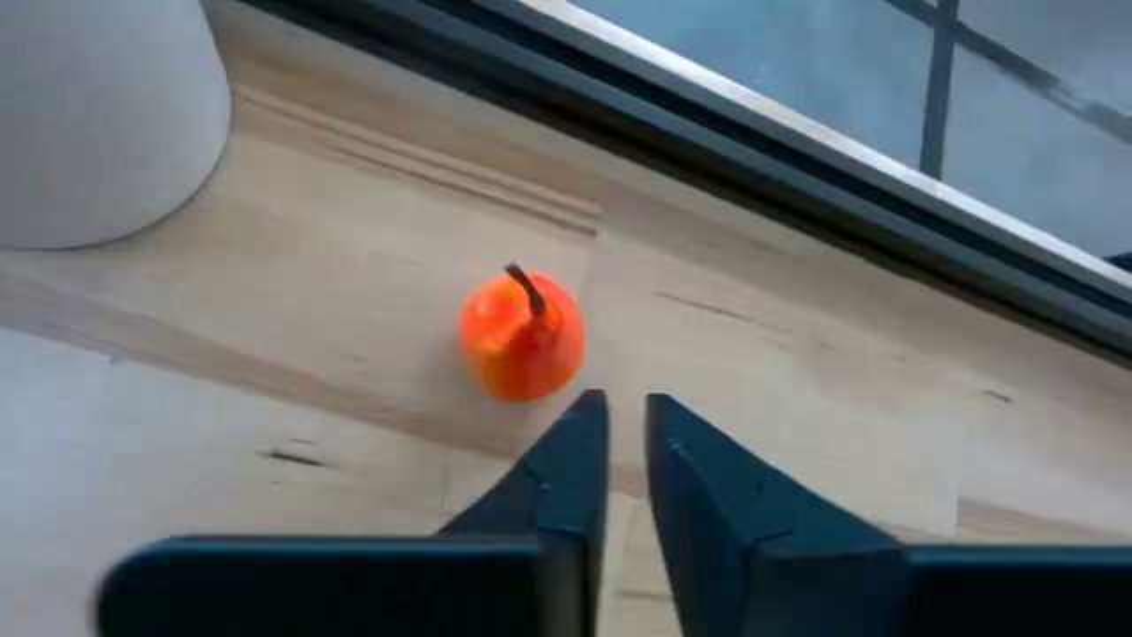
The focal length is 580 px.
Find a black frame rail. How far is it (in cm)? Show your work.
Pixel: (497, 50)
Endpoints: (688, 182), (723, 97)
Size in pixels = sqrt((723 - 688)**2 + (182 - 97)**2) = 92 px
Real size ~ 2.7 cm
Distance from the camera = focal length * real size / size in pixels = 580 * 2.7 / 92 = 17.0 cm
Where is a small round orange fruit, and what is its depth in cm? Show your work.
Pixel: (520, 317)
Endpoints: (482, 285), (561, 384)
Size in pixels = sqrt((561 - 482)**2 + (384 - 285)**2) = 127 px
Real size ~ 3.0 cm
Distance from the camera = focal length * real size / size in pixels = 580 * 3.0 / 127 = 13.7 cm
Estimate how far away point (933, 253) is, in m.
0.20
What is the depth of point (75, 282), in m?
0.13
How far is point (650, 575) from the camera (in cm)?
15.6
